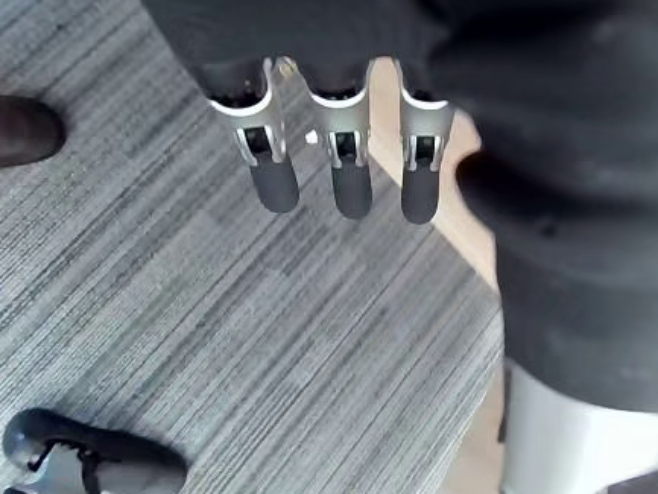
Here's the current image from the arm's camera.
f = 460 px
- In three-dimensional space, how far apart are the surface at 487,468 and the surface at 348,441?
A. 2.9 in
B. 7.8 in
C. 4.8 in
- B
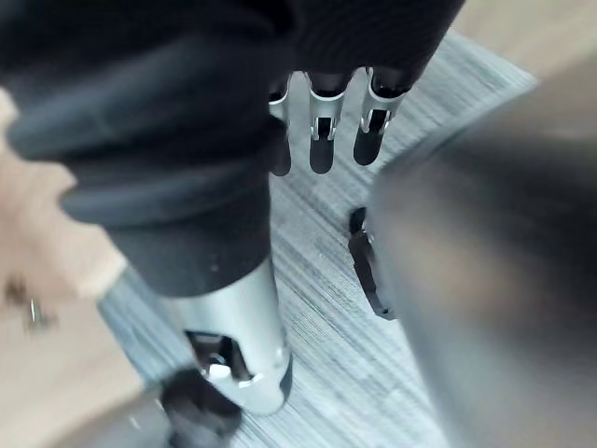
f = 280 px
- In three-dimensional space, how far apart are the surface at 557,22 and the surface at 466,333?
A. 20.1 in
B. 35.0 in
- A
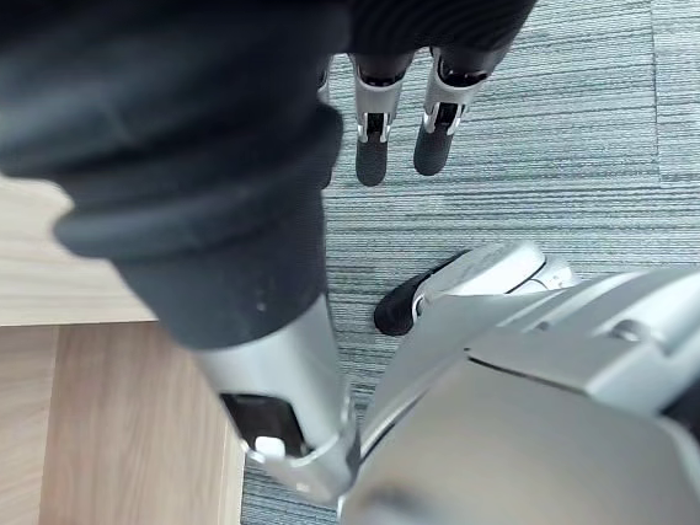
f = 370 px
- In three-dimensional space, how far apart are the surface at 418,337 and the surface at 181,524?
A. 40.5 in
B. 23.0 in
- B
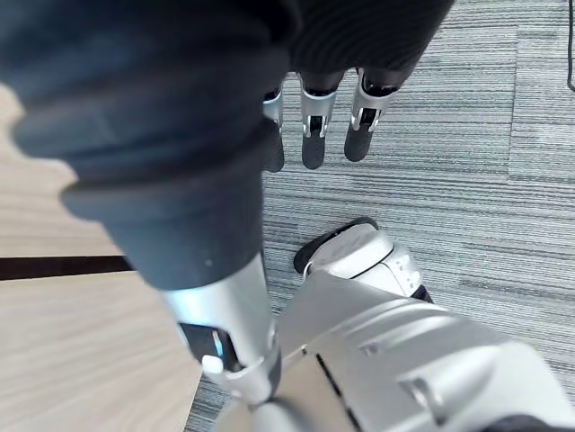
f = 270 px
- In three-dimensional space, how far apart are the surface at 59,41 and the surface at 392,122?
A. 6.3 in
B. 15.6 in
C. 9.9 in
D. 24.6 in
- D
